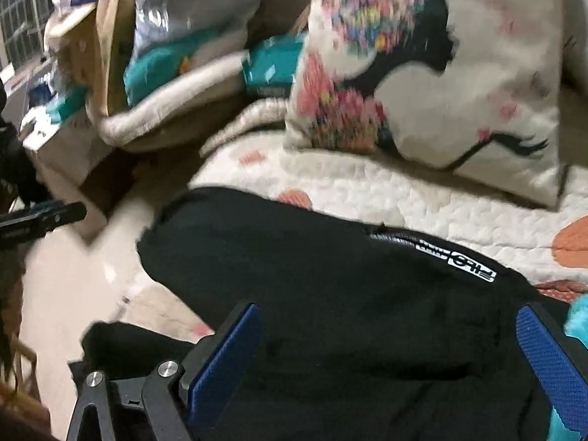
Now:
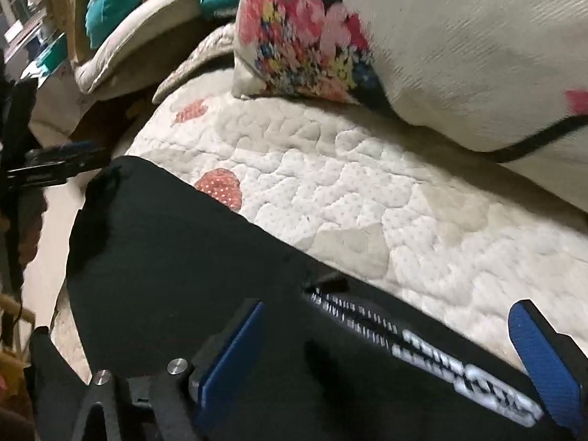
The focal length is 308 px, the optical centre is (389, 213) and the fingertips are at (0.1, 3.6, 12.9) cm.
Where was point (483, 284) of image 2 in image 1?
[453, 226]
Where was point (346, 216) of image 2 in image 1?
[378, 205]
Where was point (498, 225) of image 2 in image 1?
[457, 201]
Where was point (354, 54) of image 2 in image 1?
[379, 123]
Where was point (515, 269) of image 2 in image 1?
[468, 219]
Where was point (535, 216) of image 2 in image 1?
[476, 196]
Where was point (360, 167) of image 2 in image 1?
[381, 182]
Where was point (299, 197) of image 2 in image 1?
[349, 199]
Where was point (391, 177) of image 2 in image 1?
[398, 186]
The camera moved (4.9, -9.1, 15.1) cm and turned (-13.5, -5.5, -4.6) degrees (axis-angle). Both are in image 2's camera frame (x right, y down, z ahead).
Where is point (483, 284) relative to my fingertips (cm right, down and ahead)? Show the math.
In image 1: (453, 226)
Lens distortion: small
Corrected for the turn = (453, 226) rotated by (13.5, 5.5, 4.6) degrees = (488, 159)
Shift in y = 159 − 284 = -125 px
Pixels from centre = 159 − 213 = -54 px
Depth = (focal length × move down − pixels from centre × move ahead) ÷ shift = (308 × (-9.1) − (-54) × 15.1) ÷ (-125) = (-2802.8 − (-815.4)) ÷ (-125) = -1987.4 ÷ (-125) = 15.9 cm
Right of the camera ≈ 5.0 cm
Down from the camera ≈ 3.8 cm
From the fingertips = (right, down, depth) − fingertips = (5.0, 3.8, 15.9) − (0.1, 3.6, 12.9) = (4.9, 0.2, 3.0) cm
Between the fingers? no
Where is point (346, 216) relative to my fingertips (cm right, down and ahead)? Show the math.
In image 1: (378, 205)
Lens distortion: small
Corrected for the turn = (378, 205) rotated by (13.5, 5.5, 4.6) degrees = (412, 131)
Shift in y = 131 − 216 = -85 px
Pixels from centre = 131 − 213 = -82 px
Depth = (focal length × move down − pixels from centre × move ahead) ÷ shift = (308 × (-9.1) − (-82) × 15.1) ÷ (-85) = (-2802.8 − (-1238.2)) ÷ (-85) = -1564.6 ÷ (-85) = 18.4 cm
Right of the camera = (x − centre x) × depth ÷ focal length = (346 − 389) × 18.4 ÷ 308 = -2.6 cm
Down from the camera = (y − centre y) × depth ÷ focal length = (216 − 213) × 18.4 ÷ 308 = 0.2 cm
From the fingertips = (right, down, depth) − fingertips = (-2.6, 0.2, 18.4) − (0.1, 3.6, 12.9) = (-2.7, -3.4, 5.5) cm
Between the fingers? no
